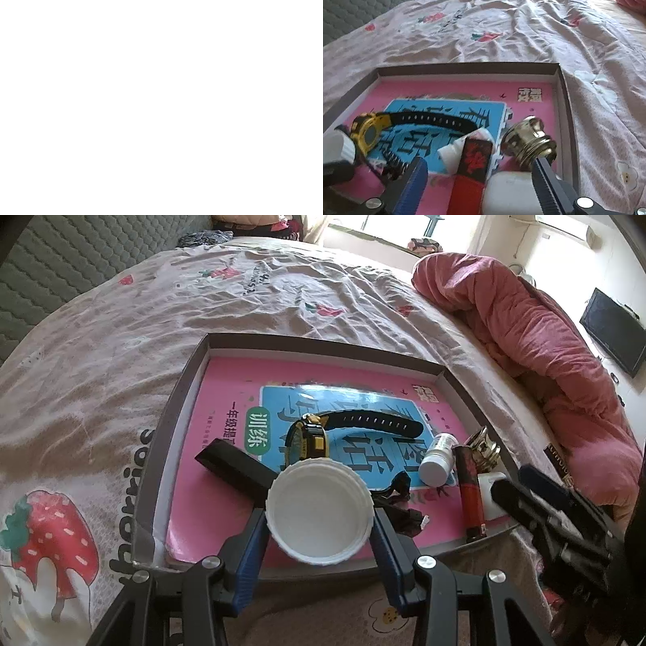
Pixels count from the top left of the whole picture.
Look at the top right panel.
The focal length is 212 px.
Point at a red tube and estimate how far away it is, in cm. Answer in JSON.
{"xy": [470, 187], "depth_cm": 14.6}
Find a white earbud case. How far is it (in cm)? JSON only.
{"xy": [512, 202], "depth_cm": 13.2}
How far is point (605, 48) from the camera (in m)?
0.346
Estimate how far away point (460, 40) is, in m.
0.436
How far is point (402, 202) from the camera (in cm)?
7.5
